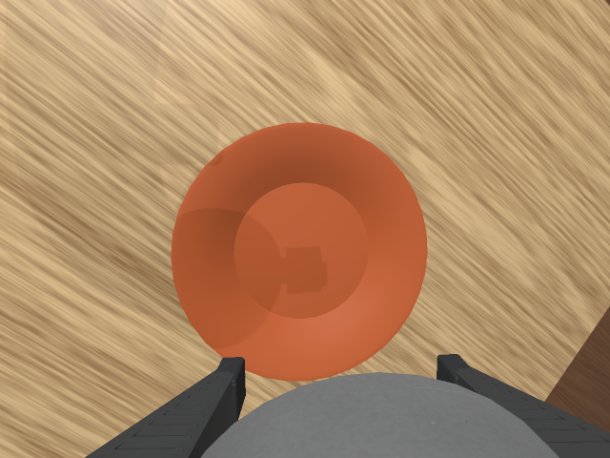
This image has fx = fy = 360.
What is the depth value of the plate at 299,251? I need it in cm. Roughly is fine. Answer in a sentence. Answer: Seen from the camera, the plate at 299,251 lies at a depth of 23 cm.
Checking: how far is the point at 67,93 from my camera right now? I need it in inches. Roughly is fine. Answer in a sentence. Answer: The point at 67,93 lies at roughly 8 in from the camera.
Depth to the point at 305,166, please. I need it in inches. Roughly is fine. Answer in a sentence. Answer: Seen from the camera, the point at 305,166 lies at a depth of 9 in.
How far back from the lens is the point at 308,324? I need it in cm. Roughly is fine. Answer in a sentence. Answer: The point at 308,324 appears at a camera distance of 23 cm.
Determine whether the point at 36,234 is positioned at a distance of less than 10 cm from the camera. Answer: No.
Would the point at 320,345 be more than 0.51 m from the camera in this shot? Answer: No.
